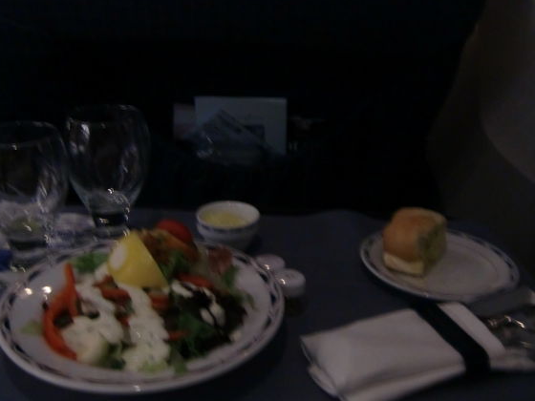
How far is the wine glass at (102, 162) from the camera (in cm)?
60.8
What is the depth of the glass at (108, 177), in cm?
60.8
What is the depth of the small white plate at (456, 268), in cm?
54.7
